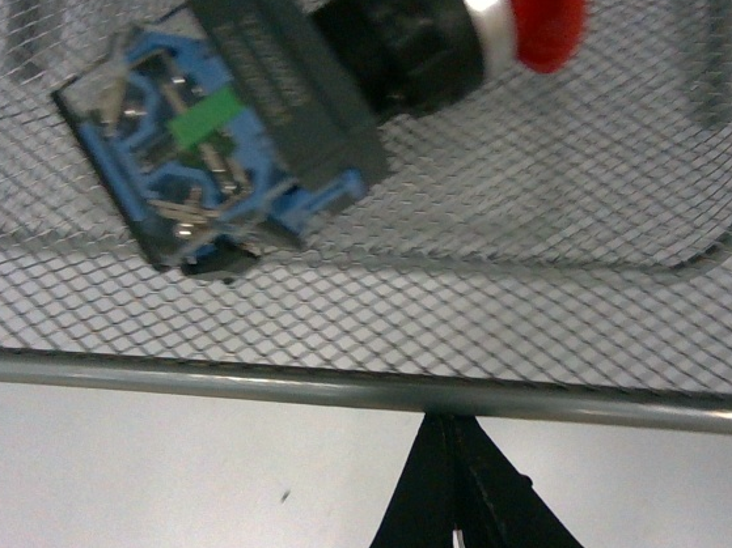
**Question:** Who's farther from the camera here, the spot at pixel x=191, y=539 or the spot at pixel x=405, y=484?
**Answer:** the spot at pixel x=191, y=539

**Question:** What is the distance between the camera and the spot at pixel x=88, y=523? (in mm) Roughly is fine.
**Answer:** 187 mm

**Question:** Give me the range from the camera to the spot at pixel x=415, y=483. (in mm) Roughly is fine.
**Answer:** 75 mm

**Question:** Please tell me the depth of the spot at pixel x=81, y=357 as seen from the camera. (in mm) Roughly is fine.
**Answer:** 85 mm

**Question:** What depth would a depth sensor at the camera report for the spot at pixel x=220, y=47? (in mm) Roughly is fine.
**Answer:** 89 mm

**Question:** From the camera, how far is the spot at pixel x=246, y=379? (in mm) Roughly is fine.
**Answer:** 85 mm

